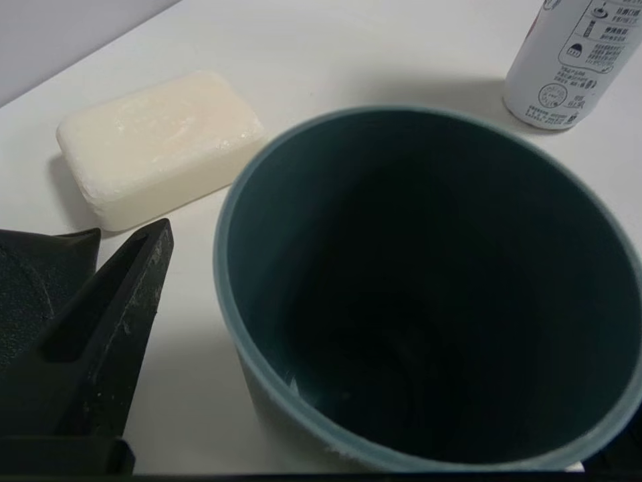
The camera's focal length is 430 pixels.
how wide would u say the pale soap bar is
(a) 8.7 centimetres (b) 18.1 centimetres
a
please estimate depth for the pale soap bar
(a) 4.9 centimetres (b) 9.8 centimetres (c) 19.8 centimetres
c
